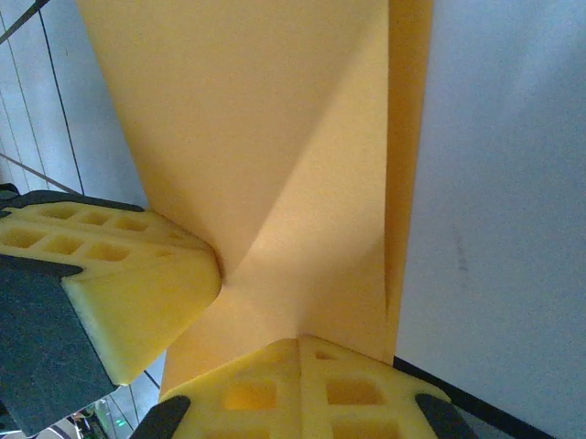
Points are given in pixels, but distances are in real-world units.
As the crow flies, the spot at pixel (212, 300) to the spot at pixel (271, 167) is 2 inches.
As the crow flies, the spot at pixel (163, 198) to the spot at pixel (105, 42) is 2 inches.
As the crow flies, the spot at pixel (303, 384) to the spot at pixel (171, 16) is 3 inches.
